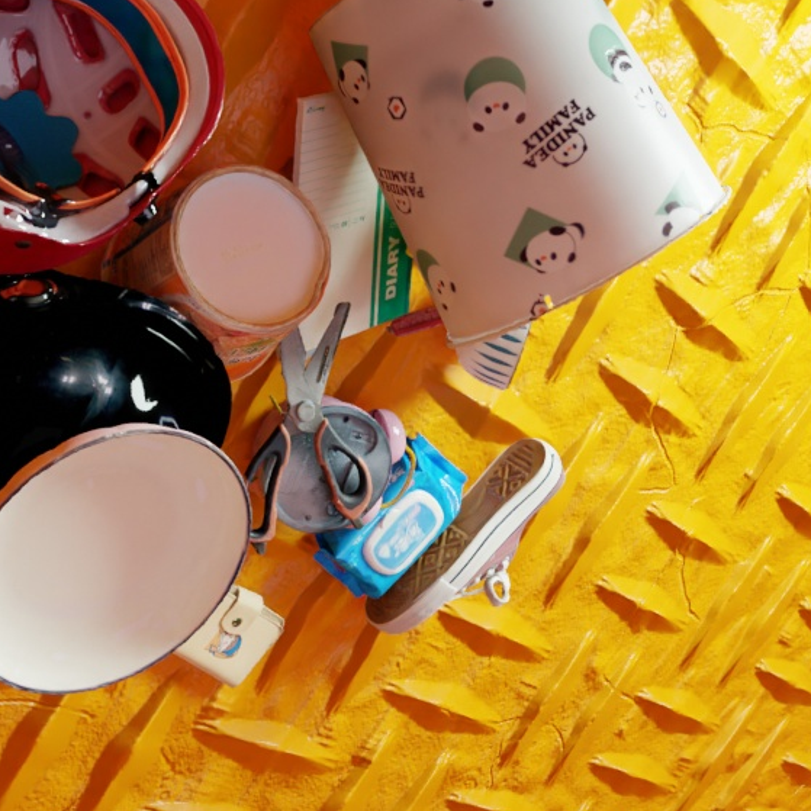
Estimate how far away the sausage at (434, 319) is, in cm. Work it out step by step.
Opposite edges: (389, 324), (554, 304)
Real size ≈ 13.9 cm
Size in pixels = √((554 - 389)² + (324 - 304)²) = 166 px
Focal length ≈ 1330 px
Depth = focal length × real size / size in pixels = 1330 × 13.9 / 166 = 111.4 cm
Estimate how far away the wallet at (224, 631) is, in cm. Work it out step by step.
Opposite edges: (261, 596), (198, 668)
Real size ≈ 8.7 cm
Size in pixels = √((261 - 198)² + (668 - 596)²) = 96 px
Depth = focal length × real size / size in pixels = 1330 × 8.7 / 96 = 120.5 cm
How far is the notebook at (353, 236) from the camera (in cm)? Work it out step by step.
Opposite edges: (332, 95), (347, 336)
Real size ≈ 19.4 cm
Size in pixels = √((347 - 332)² + (336 - 95)²) = 241 px
Depth = focal length × real size / size in pixels = 1330 × 19.4 / 241 = 107.1 cm
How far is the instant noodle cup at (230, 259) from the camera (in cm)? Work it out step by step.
Opposite edges: (297, 188), (180, 313)
Real size ≈ 12.2 cm
Size in pixels = √((297 - 180)² + (313 - 188)²) = 171 px
Depth = focal length × real size / size in pixels = 1330 × 12.2 / 171 = 94.9 cm
